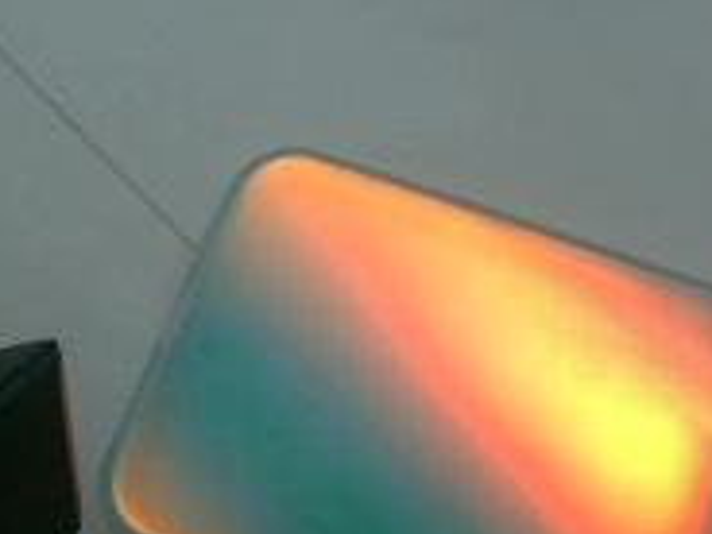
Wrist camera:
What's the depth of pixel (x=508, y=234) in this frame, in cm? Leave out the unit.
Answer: 15.0
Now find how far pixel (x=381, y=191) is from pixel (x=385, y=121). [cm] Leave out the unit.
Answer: 1.6
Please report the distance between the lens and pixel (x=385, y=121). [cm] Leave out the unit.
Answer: 16.4
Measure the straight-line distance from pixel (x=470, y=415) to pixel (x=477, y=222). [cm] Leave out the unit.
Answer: 3.5
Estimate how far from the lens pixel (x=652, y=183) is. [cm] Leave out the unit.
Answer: 15.3
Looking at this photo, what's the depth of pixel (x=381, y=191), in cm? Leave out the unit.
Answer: 15.6
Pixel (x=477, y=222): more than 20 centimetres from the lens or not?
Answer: no
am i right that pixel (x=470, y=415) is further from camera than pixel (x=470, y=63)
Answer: no
